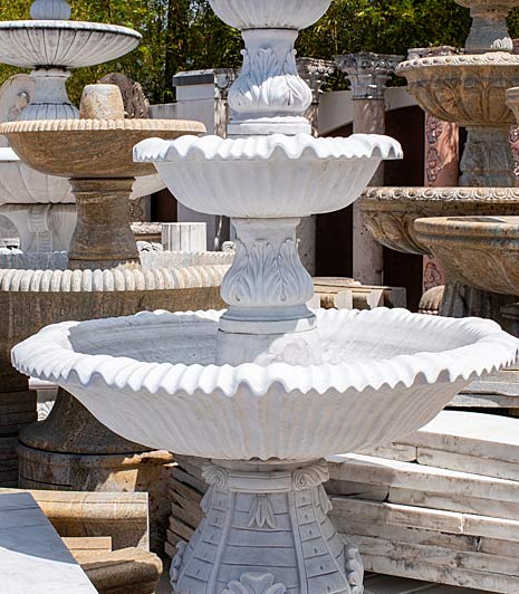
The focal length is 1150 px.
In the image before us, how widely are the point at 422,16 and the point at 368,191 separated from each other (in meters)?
5.69

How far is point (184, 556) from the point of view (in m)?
3.00

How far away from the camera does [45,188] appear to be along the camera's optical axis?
20.4 ft

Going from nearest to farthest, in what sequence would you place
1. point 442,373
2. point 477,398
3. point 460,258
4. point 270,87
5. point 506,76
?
point 442,373 → point 270,87 → point 477,398 → point 460,258 → point 506,76

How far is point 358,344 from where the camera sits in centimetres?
344

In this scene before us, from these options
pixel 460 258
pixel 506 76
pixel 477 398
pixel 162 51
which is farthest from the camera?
pixel 162 51

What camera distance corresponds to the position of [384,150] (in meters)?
2.74

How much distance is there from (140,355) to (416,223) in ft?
9.94

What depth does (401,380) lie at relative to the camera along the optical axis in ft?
8.24

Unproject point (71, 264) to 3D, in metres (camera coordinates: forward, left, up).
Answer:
(5.18, 0.85, 0.15)

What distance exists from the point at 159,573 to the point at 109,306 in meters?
1.43

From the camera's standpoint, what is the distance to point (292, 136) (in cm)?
284

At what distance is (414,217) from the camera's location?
6.84 metres

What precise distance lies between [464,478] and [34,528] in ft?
3.91

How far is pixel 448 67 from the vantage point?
22.8 feet

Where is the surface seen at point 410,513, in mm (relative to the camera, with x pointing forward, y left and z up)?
(3276, -430, -616)

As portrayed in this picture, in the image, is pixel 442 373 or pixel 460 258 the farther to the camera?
pixel 460 258

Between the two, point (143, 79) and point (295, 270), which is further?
point (143, 79)

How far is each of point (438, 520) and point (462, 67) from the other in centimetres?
430

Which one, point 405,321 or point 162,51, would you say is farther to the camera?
point 162,51

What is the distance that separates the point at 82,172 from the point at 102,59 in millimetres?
1977

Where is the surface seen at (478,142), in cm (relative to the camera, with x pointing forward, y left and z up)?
(746, -143, 101)

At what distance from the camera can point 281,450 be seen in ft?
8.82
